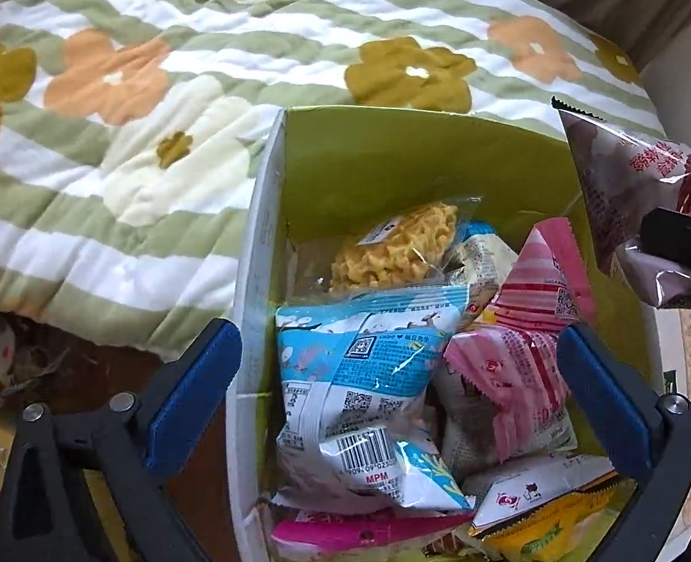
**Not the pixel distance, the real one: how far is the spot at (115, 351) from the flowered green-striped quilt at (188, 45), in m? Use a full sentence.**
The direct distance between the spot at (115, 351) and the flowered green-striped quilt at (188, 45) works out to 0.83 meters.

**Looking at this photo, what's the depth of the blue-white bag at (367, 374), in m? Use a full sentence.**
The blue-white bag at (367, 374) is at a depth of 0.18 meters.

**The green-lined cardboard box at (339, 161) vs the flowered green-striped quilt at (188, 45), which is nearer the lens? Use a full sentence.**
Of the two, the green-lined cardboard box at (339, 161) and the flowered green-striped quilt at (188, 45), the one nearest the camera is the green-lined cardboard box.

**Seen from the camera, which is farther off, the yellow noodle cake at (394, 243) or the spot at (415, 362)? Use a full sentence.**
Of the yellow noodle cake at (394, 243) and the spot at (415, 362), the more remote from the camera is the yellow noodle cake at (394, 243).

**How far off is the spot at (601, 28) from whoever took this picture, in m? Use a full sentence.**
The spot at (601, 28) appears at a camera distance of 0.94 meters.

